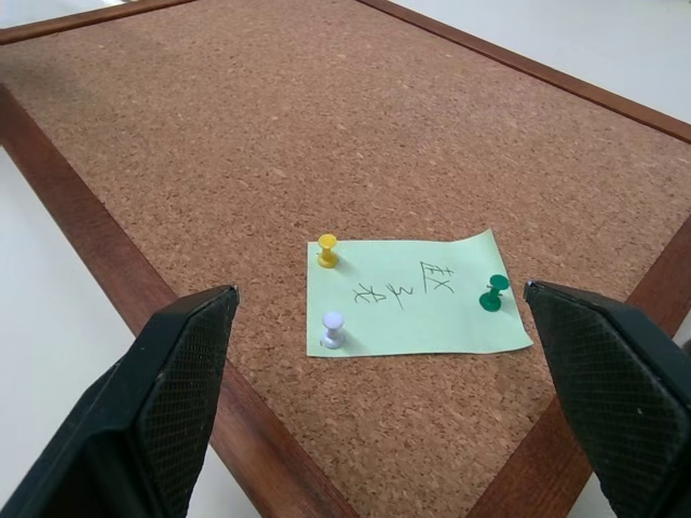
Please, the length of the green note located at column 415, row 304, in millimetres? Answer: 77 millimetres, roughly.
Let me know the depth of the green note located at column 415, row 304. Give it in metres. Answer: 0.15 metres from the camera.
